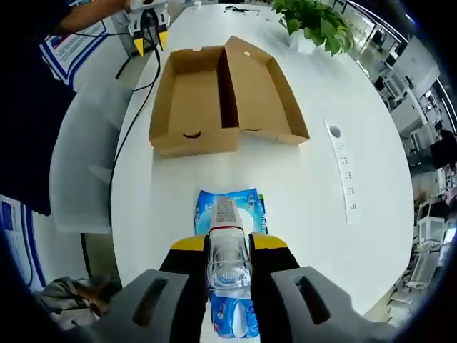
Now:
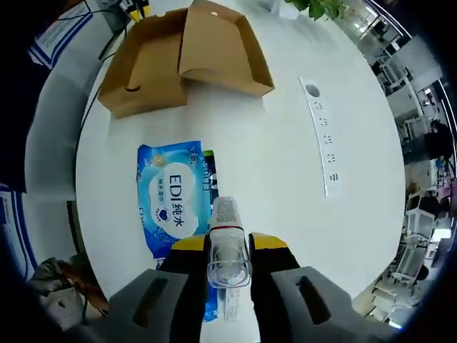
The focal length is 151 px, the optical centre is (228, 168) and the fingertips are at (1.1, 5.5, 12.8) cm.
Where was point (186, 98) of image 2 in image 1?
[236, 145]
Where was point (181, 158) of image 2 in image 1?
[240, 204]
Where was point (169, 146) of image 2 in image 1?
[231, 194]
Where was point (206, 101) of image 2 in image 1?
[254, 149]
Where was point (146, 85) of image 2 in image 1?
[205, 132]
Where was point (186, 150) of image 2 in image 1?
[245, 197]
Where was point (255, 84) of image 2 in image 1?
[294, 136]
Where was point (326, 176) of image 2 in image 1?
[347, 206]
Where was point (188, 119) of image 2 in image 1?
[239, 166]
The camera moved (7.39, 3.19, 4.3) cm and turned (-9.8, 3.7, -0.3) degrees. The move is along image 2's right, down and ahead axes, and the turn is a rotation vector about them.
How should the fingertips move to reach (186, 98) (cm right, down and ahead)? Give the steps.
In image 1: (236, 145)
Lens distortion: too large to triangulate
Depth by eye ≈ 23.9 cm
Right of the camera ≈ -7.6 cm
Down from the camera ≈ -12.6 cm
From the fingertips = (right, down, depth) - fingertips = (-7.6, -12.6, 23.9) - (1.1, 5.5, 12.8) = (-8.7, -18.1, 11.1) cm
Is that point where the fingertips would close? no
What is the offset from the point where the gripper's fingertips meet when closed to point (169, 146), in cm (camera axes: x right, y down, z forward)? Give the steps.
In image 1: (231, 194)
Lens distortion: too large to triangulate
Depth by eye ≈ 20.3 cm
Right of the camera ≈ -8.5 cm
Down from the camera ≈ -3.2 cm
From the fingertips = (right, down, depth) - fingertips = (-8.5, -3.2, 20.3) - (1.1, 5.5, 12.8) = (-9.6, -8.7, 7.5) cm
Is that point where the fingertips would close? no
